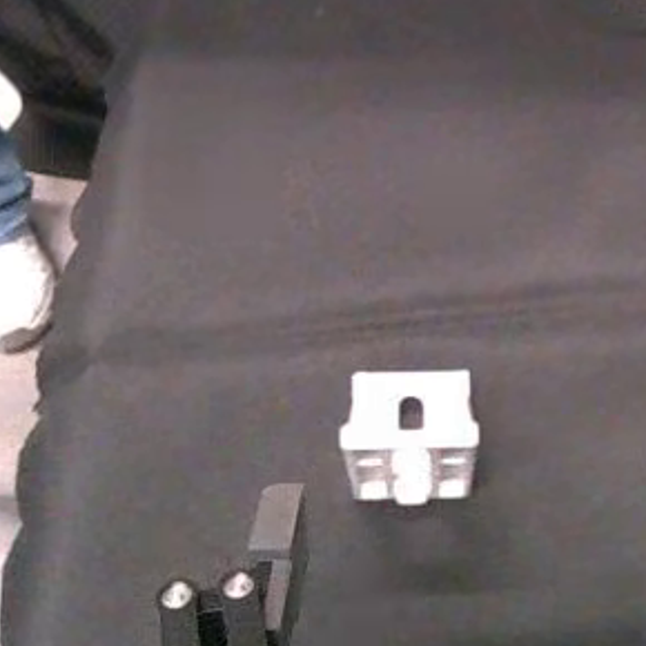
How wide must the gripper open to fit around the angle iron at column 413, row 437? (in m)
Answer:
0.035
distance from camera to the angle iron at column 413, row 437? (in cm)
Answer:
22.6
